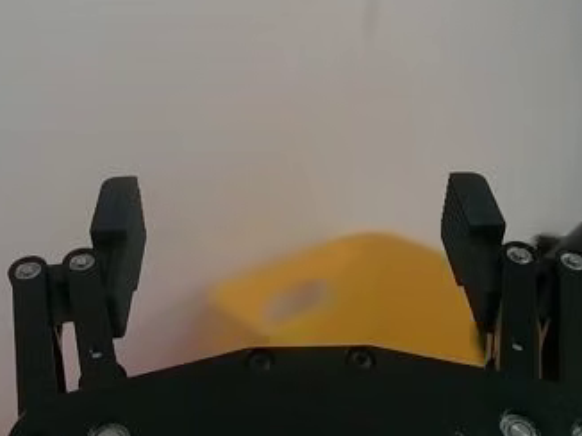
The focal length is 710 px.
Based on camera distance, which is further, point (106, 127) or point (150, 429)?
point (106, 127)

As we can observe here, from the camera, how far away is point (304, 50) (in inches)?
22.60

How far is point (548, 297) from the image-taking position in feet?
0.499

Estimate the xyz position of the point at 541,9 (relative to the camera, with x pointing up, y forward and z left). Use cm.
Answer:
(23.1, 76.5, -27.9)

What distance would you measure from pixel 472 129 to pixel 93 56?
43.8 centimetres

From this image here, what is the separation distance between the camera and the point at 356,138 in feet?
2.132

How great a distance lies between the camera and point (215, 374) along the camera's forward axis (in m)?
0.119

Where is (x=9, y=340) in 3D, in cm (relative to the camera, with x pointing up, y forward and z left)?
(-8.5, 49.6, 19.7)

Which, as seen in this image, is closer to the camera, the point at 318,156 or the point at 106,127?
the point at 106,127

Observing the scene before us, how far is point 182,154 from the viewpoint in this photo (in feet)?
1.778

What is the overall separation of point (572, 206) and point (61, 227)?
0.692 m

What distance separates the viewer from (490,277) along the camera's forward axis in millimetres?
155

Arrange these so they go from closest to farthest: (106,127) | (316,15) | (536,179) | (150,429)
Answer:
(150,429), (106,127), (316,15), (536,179)

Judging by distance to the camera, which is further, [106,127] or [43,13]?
[106,127]

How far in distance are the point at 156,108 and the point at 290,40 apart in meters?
0.128

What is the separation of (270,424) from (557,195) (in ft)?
2.852

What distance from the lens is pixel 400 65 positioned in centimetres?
65.2

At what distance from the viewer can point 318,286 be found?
667 mm

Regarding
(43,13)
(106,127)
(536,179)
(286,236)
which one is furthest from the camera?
(536,179)

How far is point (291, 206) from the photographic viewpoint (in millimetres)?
634

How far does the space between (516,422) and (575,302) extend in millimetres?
46

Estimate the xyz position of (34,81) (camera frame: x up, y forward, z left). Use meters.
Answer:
(0.088, 0.444, 0.166)
